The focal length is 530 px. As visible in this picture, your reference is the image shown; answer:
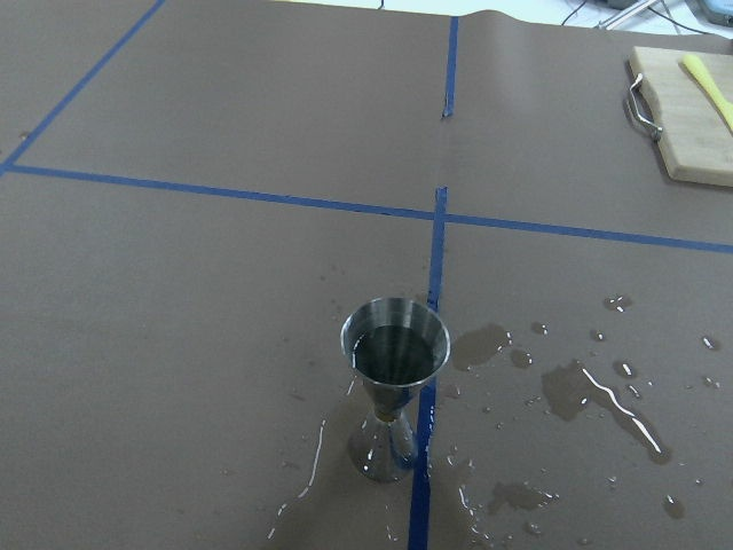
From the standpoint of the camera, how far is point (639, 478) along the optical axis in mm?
312

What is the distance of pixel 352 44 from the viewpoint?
0.663 meters

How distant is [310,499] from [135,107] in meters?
0.454

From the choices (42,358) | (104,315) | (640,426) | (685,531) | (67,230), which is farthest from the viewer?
(67,230)

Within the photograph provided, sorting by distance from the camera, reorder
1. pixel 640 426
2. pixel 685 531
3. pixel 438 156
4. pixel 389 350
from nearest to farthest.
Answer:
pixel 389 350 < pixel 685 531 < pixel 640 426 < pixel 438 156

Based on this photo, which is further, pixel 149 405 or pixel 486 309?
pixel 486 309

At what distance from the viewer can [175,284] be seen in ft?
1.320

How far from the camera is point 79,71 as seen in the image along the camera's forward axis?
60.6 centimetres

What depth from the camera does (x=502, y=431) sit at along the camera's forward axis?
13.00 inches

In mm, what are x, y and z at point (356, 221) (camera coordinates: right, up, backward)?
(-9, 48, -452)

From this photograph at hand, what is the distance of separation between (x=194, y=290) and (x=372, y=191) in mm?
179

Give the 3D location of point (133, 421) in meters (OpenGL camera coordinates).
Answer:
(-0.145, -0.089, -0.330)

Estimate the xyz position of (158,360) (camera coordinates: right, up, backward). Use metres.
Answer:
(-0.140, -0.055, -0.359)

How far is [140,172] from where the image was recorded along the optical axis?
1.607 feet

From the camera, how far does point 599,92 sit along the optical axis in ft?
1.968

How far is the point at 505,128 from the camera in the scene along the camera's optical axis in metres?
0.548

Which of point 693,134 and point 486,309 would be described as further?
point 693,134

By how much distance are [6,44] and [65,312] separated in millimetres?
464

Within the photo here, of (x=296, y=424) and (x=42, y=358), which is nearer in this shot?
(x=296, y=424)

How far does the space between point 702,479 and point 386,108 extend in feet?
1.421

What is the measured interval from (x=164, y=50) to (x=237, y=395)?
0.488m

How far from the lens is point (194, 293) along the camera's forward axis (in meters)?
0.397

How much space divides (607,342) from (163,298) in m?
0.322
